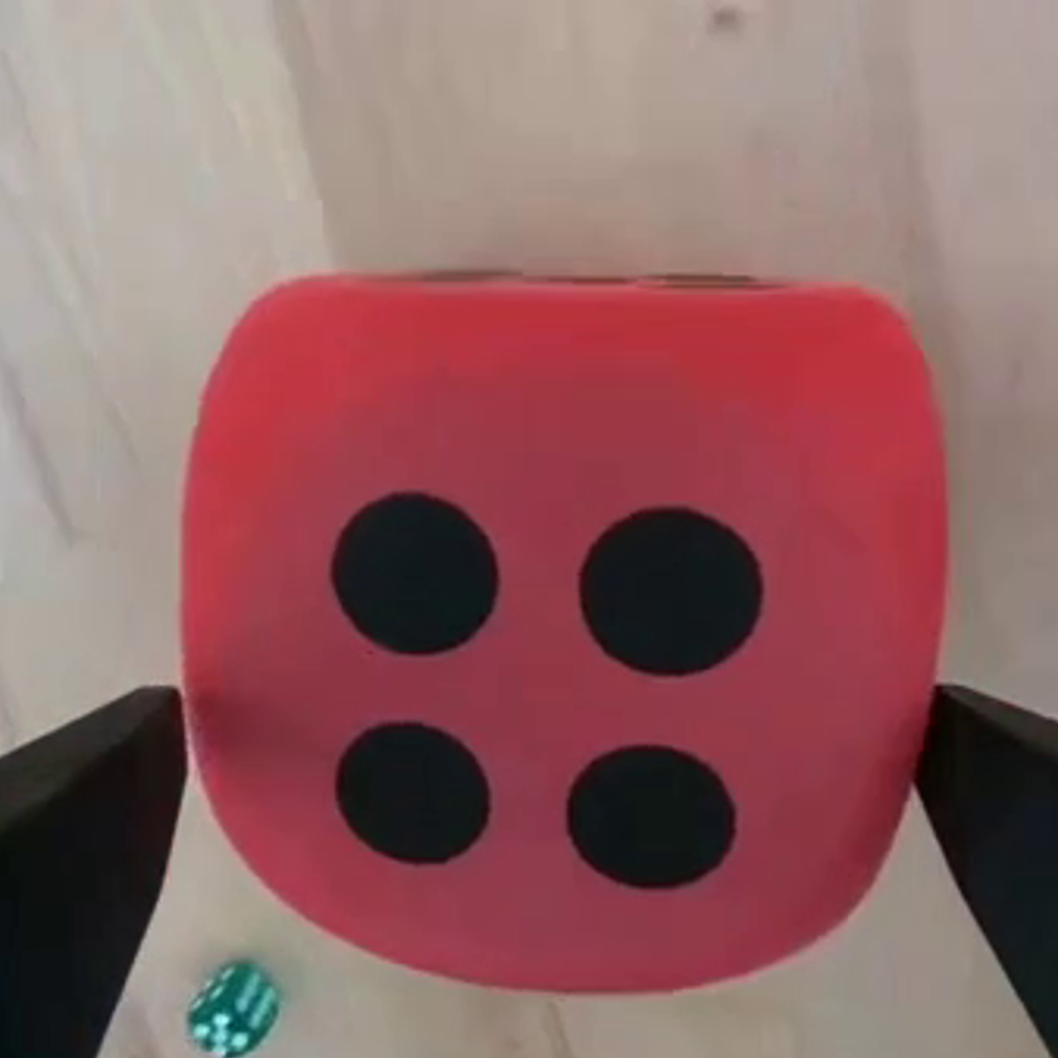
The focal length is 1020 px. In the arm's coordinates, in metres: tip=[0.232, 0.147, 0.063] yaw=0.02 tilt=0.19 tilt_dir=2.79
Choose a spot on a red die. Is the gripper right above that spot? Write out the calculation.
Red die: at (558, 759)
Where the gripper would land: (566, 731)
Offset right in the picture ~ 0.000 m
Offset up in the picture ~ 0.002 m
Picture right, in the arm's axes = (cos(yaw), sin(yaw)) = (cos(0.02), sin(0.02)) = (1.000, 0.020)
Picture up, in the arm's axes = (-sin(yaw), cos(yaw)) = (-0.020, 1.000)
Move = offset right * picture right + offset up * picture up = 0.000 * (1.000, 0.020) + 0.002 * (-0.020, 1.000) = (0.000, 0.002) m
Goal = tip + move = (0.232, 0.147) + (0.000, 0.002) = (0.232, 0.149) m
Distance to move = sqrt(0.000**2 + 0.002**2) = 0.002 m
Lined up (within 0.02 m)? 0.002 < 0.02, so yes
